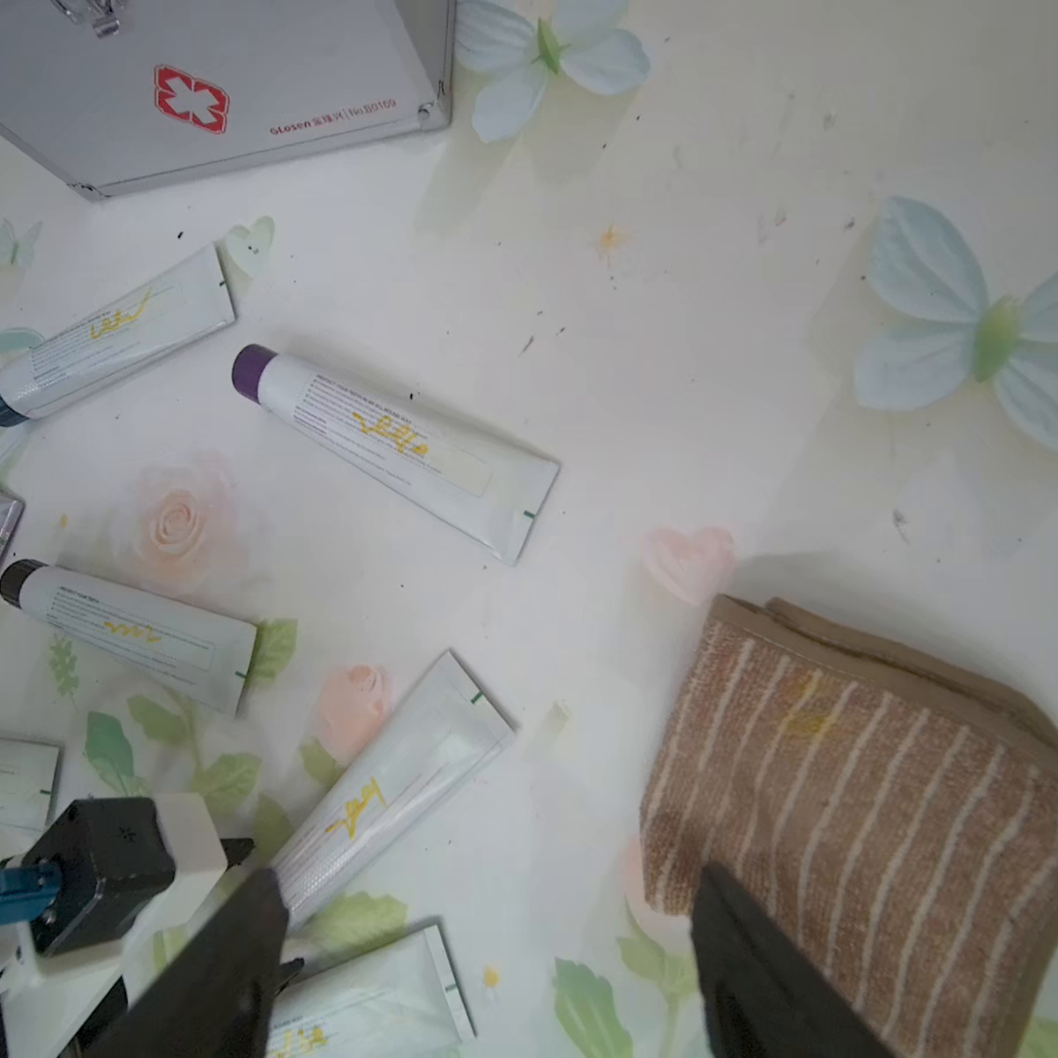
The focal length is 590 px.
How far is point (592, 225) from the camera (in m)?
0.296
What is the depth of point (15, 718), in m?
0.367
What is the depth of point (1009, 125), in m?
0.251
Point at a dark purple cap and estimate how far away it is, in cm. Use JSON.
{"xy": [251, 361], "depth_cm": 30.5}
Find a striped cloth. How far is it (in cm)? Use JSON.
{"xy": [875, 780], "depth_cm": 22.3}
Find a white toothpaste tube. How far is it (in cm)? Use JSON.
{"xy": [475, 479], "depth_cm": 29.1}
